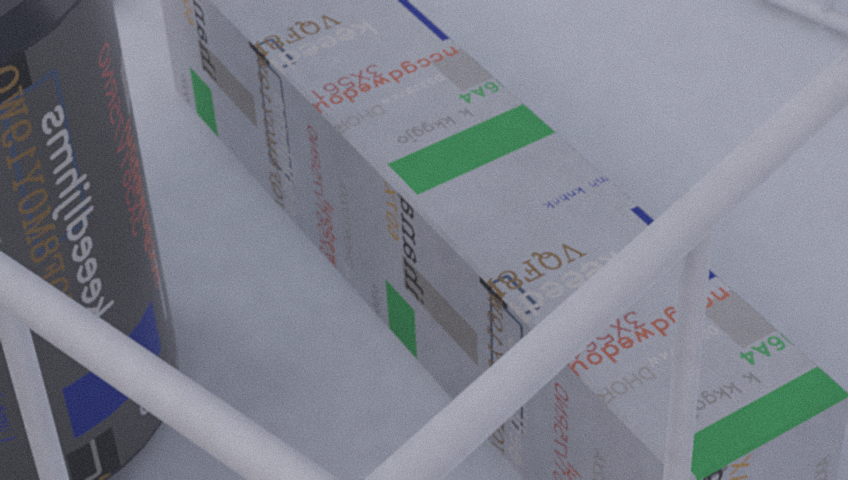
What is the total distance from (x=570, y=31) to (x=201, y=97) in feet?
0.313

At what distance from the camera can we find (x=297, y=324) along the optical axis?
38.9 cm

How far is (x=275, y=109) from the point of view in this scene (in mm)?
392

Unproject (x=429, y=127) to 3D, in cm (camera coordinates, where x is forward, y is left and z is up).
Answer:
(36.4, -0.1, 2.2)

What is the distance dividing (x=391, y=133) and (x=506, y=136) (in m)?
0.023

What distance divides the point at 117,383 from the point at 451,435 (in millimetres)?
34

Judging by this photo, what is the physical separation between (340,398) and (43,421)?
171 millimetres

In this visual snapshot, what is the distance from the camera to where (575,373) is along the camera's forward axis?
12.40 inches

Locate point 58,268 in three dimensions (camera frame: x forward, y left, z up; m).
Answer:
(0.316, 0.063, -0.005)

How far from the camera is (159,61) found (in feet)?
1.502

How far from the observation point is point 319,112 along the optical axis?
0.370 m

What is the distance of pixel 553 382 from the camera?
32.4 centimetres

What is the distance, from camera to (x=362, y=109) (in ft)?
1.210

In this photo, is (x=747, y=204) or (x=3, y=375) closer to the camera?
(x=3, y=375)

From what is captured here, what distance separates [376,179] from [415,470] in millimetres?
194

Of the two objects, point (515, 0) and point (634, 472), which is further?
point (515, 0)

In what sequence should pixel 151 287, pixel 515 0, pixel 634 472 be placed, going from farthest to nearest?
pixel 515 0
pixel 151 287
pixel 634 472

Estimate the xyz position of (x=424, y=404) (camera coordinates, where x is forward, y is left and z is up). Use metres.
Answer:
(0.371, 0.000, -0.033)

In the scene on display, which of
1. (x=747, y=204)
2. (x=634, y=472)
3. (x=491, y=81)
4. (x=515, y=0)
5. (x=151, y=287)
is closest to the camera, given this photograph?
(x=634, y=472)

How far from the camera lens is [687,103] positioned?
0.438 metres

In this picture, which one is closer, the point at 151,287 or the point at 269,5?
the point at 151,287

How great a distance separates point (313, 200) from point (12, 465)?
9.2cm

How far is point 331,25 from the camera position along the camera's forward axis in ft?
1.280
